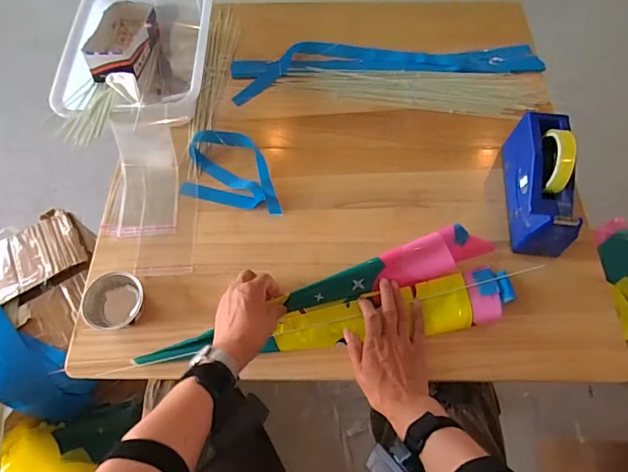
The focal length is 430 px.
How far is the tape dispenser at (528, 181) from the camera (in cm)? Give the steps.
Edge pixels: (534, 111), (547, 256)
True size ≈ 21.6 cm
Apparent size = √((547 − 534)² + (256 − 111)²) = 146 px
Distance = focal length × true size / apparent size = 430 × 21.6 / 146 = 63.6 cm
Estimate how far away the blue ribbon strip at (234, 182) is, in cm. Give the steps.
Edge pixels: (180, 190), (282, 212)
True size ≈ 17.7 cm
Apparent size = √((282 − 180)² + (212 − 190)²) = 104 px
Distance = focal length × true size / apparent size = 430 × 17.7 / 104 = 73.2 cm
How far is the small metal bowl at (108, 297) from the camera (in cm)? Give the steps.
Edge pixels: (81, 301), (143, 301)
True size ≈ 8.8 cm
Apparent size = 143 − 81 = 62 px
Distance = focal length × true size / apparent size = 430 × 8.8 / 62 = 61.0 cm
